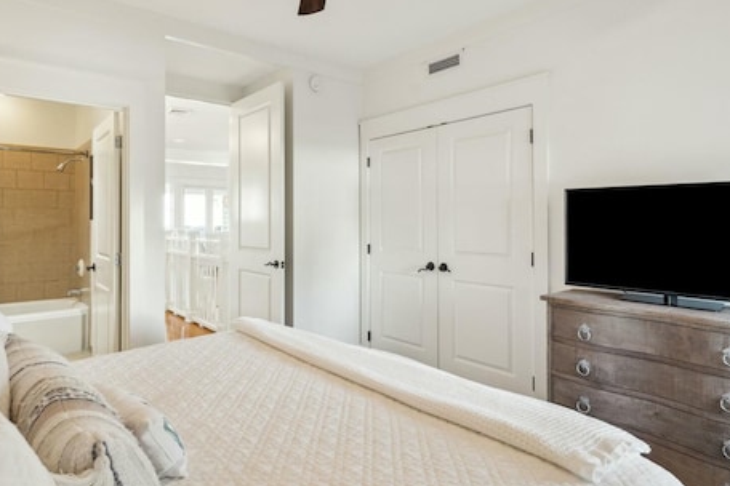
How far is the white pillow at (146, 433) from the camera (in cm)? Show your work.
Endpoints: (116, 386), (180, 479)
True size ≈ 23.1 cm
Size in pixels = sqrt((180 - 116)^2 + (479 - 386)^2) = 113 px
Focal length ≈ 470 px
Distance from the camera = focal length * true size / size in pixels = 470 * 23.1 / 113 = 96.1 cm
